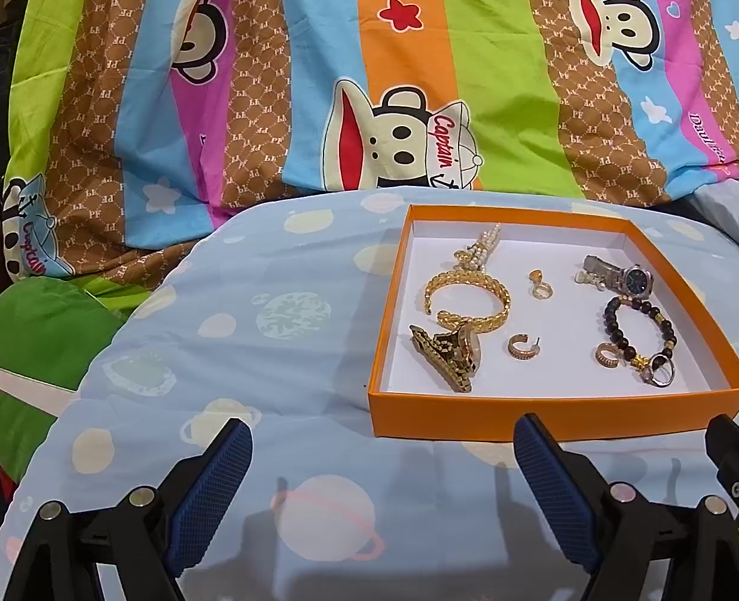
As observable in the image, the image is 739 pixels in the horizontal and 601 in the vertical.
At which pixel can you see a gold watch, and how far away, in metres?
(449,350), 0.187 metres

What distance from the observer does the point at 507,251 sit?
0.948ft

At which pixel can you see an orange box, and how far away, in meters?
(559, 418), 0.136 meters

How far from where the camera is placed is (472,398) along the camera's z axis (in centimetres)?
13.8

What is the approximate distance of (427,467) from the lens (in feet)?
0.486

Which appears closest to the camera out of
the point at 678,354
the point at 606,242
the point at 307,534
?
the point at 307,534

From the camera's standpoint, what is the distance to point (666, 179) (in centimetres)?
37.0

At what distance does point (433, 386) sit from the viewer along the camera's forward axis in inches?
7.22

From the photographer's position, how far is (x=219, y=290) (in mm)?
279

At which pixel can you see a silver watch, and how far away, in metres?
(622, 278), 0.228 metres

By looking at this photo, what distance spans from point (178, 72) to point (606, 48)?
0.713 meters

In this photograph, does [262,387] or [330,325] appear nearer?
[262,387]

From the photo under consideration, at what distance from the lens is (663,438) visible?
0.429 feet

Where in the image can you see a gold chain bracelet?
(470, 302)

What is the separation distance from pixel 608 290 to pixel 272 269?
0.879 ft

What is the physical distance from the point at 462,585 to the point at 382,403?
3.22 inches

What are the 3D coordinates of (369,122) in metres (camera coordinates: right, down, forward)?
(-0.001, -0.229, 0.437)

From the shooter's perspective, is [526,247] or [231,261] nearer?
[526,247]

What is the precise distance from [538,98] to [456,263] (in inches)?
13.53

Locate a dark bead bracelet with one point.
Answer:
(640,332)

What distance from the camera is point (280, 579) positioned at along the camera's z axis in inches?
4.32

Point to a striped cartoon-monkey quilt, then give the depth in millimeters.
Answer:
(380, 66), 434 millimeters

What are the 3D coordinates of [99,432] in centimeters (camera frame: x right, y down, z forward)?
(-16.6, 7.8, 16.9)
